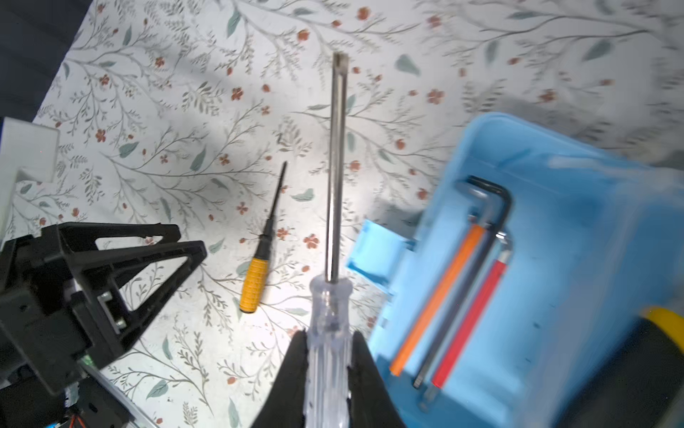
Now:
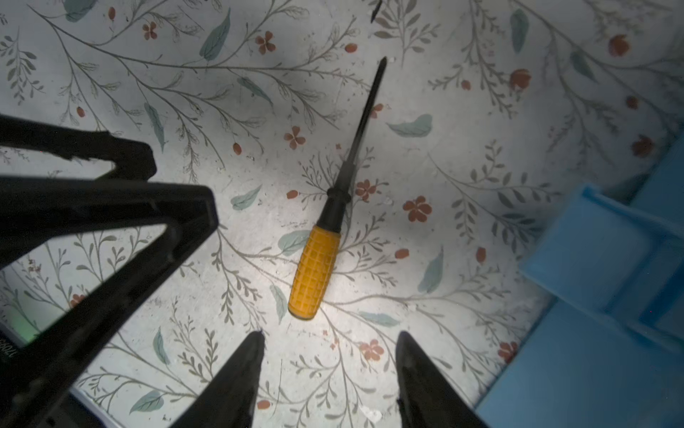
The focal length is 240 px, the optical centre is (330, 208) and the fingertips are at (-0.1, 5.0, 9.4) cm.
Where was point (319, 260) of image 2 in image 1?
[254, 276]
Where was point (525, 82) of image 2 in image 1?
[358, 166]
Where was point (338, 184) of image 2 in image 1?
[264, 232]
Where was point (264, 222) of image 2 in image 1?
[227, 258]
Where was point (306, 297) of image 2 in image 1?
[248, 299]
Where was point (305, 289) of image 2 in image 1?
[247, 293]
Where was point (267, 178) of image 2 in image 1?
[228, 232]
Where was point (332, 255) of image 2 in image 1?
[262, 273]
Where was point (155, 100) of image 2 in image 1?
[166, 195]
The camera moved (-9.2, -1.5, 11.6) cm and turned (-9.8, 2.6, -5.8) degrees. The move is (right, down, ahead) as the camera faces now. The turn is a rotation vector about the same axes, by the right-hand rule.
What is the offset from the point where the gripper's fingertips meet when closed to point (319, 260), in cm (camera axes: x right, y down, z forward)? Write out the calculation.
Match in image 1: (254, 276)
Lens distortion: small
Corrected for the turn = (254, 276) rotated by (9.8, -2.6, 5.8) degrees = (240, 226)
Disparity in x = 240 - 319 = -79 px
Pixels from centre = 240 - 330 = -90 px
Depth = (focal length · move right - pixels from centre · move ahead) / disparity = (240 · (-9.2) - (-90) · 11.6) / (-79) = (-2208 - (-1044)) / (-79) = -1164 / (-79) = 14.7 cm
Right of the camera ≈ -0.6 cm
Down from the camera ≈ 3.0 cm
Offset = (right, down, depth) - fingertips = (-0.6, 3.0, 14.7) - (-0.1, 5.0, 9.4) = (-0.5, -2.0, 5.3) cm
Between the fingers? no
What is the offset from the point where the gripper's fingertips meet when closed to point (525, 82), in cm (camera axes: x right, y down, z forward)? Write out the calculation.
Match in image 1: (358, 166)
Lens distortion: small
Corrected for the turn = (358, 166) rotated by (9.8, -2.6, 5.8) degrees = (354, 125)
Disparity in x = 354 - 525 = -171 px
Pixels from centre = 354 - 330 = 24 px
Depth = (focal length · move right - pixels from centre · move ahead) / disparity = (240 · (-9.2) - 24 · 11.6) / (-171) = (-2208 - 278.4) / (-171) = -2486.4 / (-171) = 14.5 cm
Right of the camera ≈ 11.9 cm
Down from the camera ≈ -7.2 cm
Offset = (right, down, depth) - fingertips = (11.9, -7.2, 14.5) - (-0.1, 5.0, 9.4) = (12.0, -12.2, 5.1) cm
Between the fingers? no
